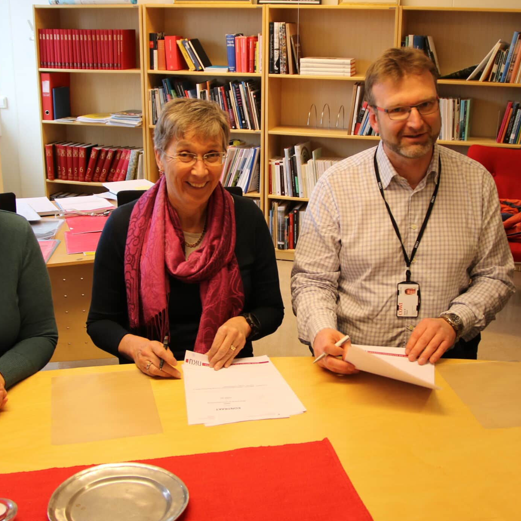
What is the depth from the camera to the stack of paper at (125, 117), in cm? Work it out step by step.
Edge pixels: (108, 118), (141, 118)
Physical size across the line of sight ≈ 25.4 cm
Size in the image = 141 - 108 = 33 px
Focal length ≈ 670 px
Depth = focal length · physical size / size in the image = 670 · 25.4 / 33 = 515.7 cm
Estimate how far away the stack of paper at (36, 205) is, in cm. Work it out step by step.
Edge pixels: (17, 206), (55, 203)
Physical size across the line of sight ≈ 17.9 cm
Size in the image = √((55 - 17)² + (206 - 203)²) = 38 px
Depth = focal length · physical size / size in the image = 670 · 17.9 / 38 = 315.6 cm
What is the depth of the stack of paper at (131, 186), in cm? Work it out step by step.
Edge pixels: (106, 188), (153, 183)
Physical size across the line of sight ≈ 23.6 cm
Size in the image = √((153 - 106)² + (188 - 183)²) = 47 px
Depth = focal length · physical size / size in the image = 670 · 23.6 / 47 = 336.4 cm
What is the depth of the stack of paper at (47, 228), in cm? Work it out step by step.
Edge pixels: (31, 225), (59, 225)
Physical size across the line of sight ≈ 12.3 cm
Size in the image = 59 - 31 = 28 px
Depth = focal length · physical size / size in the image = 670 · 12.3 / 28 = 294.3 cm
